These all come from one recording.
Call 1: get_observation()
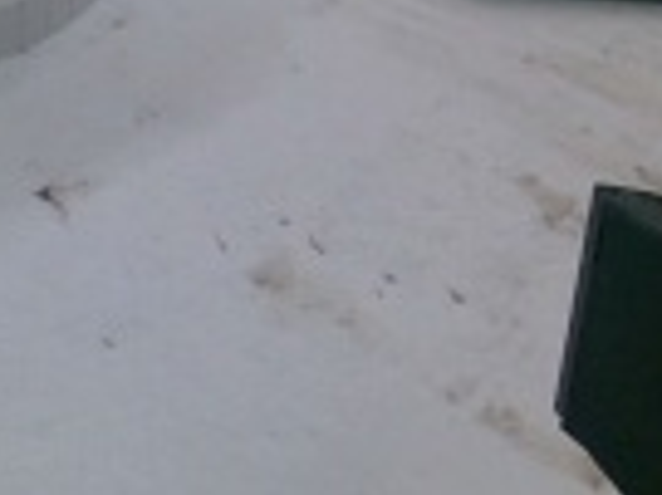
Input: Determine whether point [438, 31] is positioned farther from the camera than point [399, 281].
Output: yes
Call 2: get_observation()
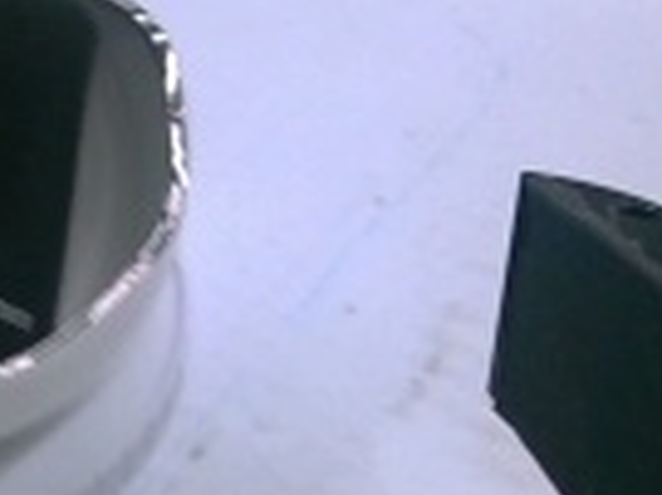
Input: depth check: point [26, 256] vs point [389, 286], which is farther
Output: point [389, 286]
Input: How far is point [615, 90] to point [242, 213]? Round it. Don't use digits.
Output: six inches
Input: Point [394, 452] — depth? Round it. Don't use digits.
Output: eleven inches
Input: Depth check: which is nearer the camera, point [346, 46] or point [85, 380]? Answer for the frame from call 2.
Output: point [85, 380]
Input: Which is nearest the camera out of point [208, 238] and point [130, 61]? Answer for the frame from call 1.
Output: point [208, 238]
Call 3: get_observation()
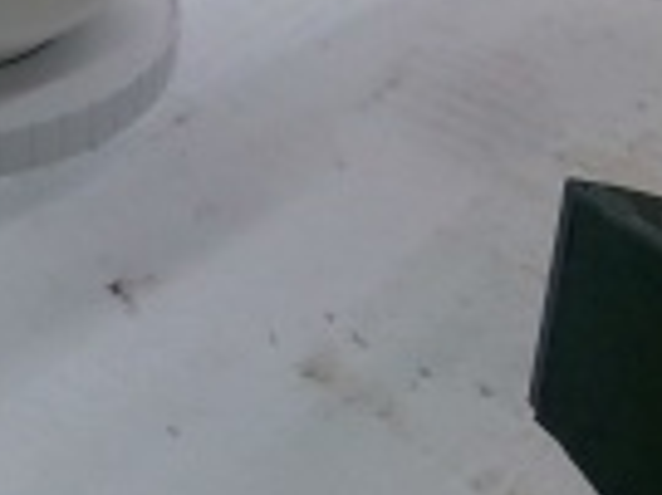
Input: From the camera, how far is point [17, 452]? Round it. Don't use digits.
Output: eight inches
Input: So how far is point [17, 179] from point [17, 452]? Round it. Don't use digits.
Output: four inches
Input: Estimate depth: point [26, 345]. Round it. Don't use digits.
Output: nine inches
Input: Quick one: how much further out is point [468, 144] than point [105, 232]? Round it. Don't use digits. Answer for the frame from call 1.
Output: two inches
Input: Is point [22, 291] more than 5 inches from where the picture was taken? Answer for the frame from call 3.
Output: yes
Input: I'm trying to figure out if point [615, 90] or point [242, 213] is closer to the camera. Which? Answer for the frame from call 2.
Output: point [242, 213]
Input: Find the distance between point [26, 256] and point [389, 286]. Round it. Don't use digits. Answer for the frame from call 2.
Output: five inches
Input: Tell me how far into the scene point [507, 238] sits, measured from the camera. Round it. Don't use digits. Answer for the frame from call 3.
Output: twelve inches
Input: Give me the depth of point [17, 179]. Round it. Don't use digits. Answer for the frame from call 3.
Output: eleven inches
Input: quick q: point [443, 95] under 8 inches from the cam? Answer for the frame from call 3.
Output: no
